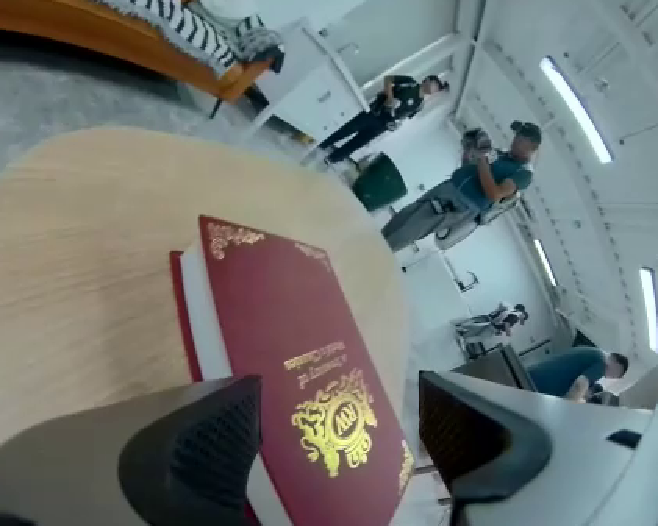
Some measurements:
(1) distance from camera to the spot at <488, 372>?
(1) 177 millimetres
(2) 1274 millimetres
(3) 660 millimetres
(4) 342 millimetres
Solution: (2)
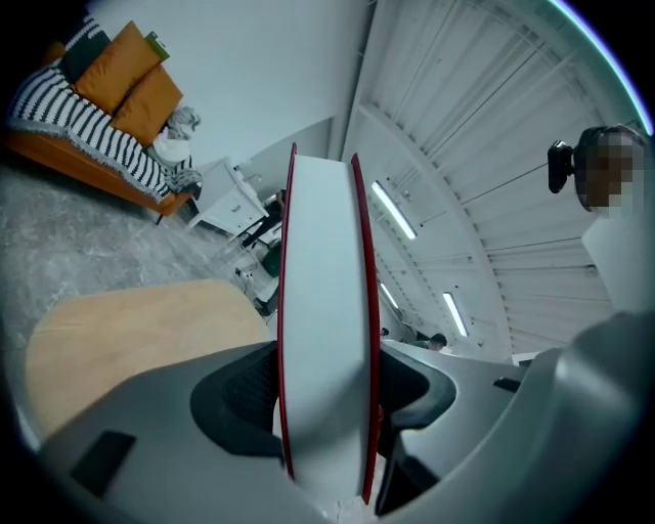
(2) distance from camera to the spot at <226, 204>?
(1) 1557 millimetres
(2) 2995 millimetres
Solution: (1)
